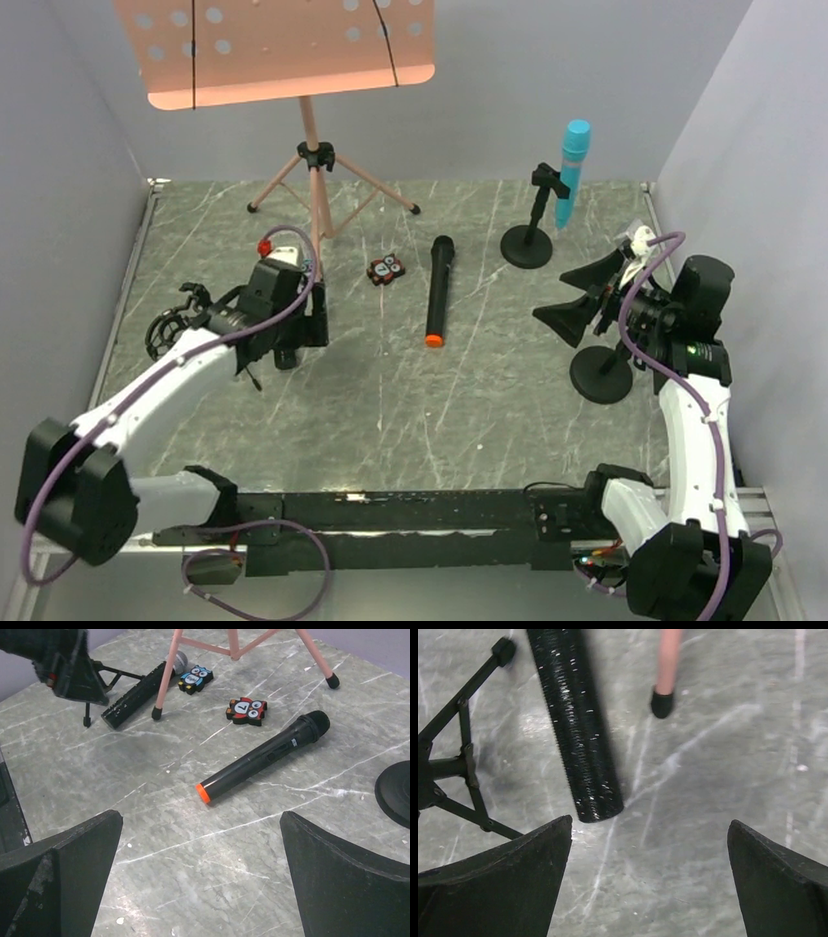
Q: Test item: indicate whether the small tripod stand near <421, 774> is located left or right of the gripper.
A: Easy: left.
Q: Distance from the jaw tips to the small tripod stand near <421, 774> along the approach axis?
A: 29 mm ahead.
